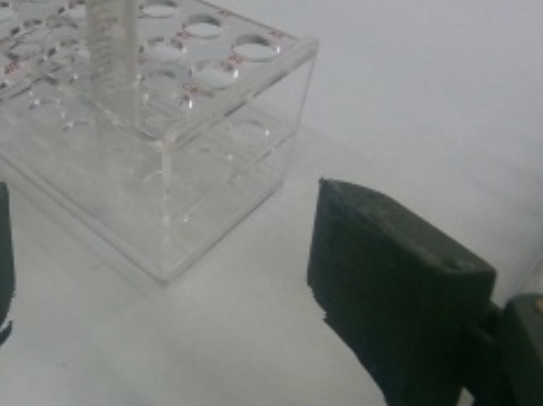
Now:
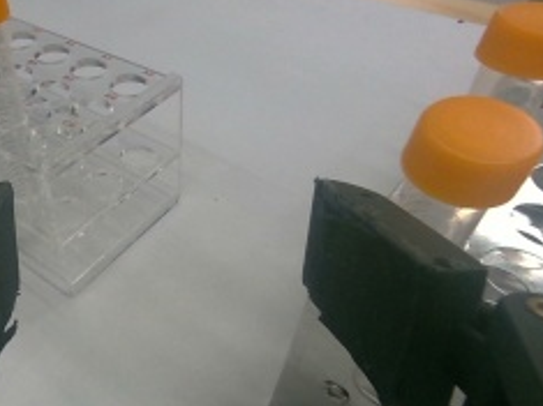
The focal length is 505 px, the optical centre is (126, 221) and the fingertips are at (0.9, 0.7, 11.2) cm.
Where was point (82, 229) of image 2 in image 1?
[180, 210]
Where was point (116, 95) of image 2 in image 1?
[241, 59]
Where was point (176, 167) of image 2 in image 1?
[288, 146]
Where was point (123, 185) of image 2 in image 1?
[232, 164]
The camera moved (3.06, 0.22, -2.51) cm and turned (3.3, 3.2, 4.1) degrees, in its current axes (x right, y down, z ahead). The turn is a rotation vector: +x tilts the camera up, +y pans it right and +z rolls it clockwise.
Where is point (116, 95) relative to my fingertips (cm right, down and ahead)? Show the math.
Match in image 1: (241, 59)
Lens distortion: small
Without the rotation = (241, 59) rotated by (-3.3, -3.2, -4.1) degrees = (200, 85)
Parallax in x = 200 - 116 = 84 px
Pixels from centre = 200 - 126 = 74 px
Depth = (focal length · move right - pixels from centre · move ahead) / parallax = (505 · 3.06 - 74 · (-2.51)) / 84 = (1545.3 - (-185.74)) / 84 = 1731.04 / 84 = 20.6 cm
Right of the camera = (x - centre x) · depth / focal length = (116 - 126) · 20.6 / 505 = -0.4 cm
Down from the camera = (y - centre y) · depth / focal length = (95 - 221) · 20.6 / 505 = -5.1 cm
Offset = (right, down, depth) - fingertips = (-0.4, -5.1, 20.6) - (0.9, 0.7, 11.2) = (-1.3, -5.8, 9.4) cm
Between the fingers? no
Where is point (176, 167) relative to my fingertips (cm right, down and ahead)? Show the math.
Match in image 1: (288, 146)
Lens distortion: small
Without the rotation = (288, 146) rotated by (-3.3, -3.2, -4.1) degrees = (252, 166)
Parallax in x = 252 - 176 = 76 px
Pixels from centre = 252 - 126 = 126 px
Depth = (focal length · move right - pixels from centre · move ahead) / parallax = (505 · 3.06 - 126 · (-2.51)) / 76 = (1545.3 - (-316.26)) / 76 = 1861.56 / 76 = 24.5 cm
Right of the camera = (x - centre x) · depth / focal length = (176 - 126) · 24.5 / 505 = 2.4 cm
Down from the camera = (y - centre y) · depth / focal length = (167 - 221) · 24.5 / 505 = -2.6 cm
Offset = (right, down, depth) - fingertips = (2.4, -2.6, 24.5) - (0.9, 0.7, 11.2) = (1.5, -3.3, 13.3) cm
Between the fingers? no
